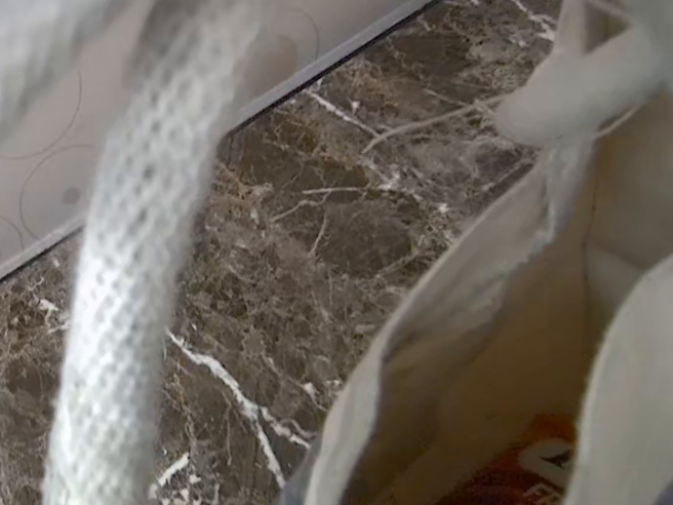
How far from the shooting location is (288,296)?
0.515 meters

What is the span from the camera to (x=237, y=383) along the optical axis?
18.67 inches

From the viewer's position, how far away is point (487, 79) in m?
0.626

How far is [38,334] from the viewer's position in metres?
0.506

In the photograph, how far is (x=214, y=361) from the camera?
485mm

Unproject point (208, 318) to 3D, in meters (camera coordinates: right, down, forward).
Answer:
(-0.094, 0.046, 0.506)

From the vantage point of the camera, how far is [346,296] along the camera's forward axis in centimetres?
51.2

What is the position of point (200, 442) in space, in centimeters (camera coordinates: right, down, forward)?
(-8.9, 11.8, 44.9)

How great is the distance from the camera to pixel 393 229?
54.3cm

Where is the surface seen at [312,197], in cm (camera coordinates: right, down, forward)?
(-2.4, -4.0, 56.8)

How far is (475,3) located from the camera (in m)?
0.683

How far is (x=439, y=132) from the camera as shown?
596 millimetres
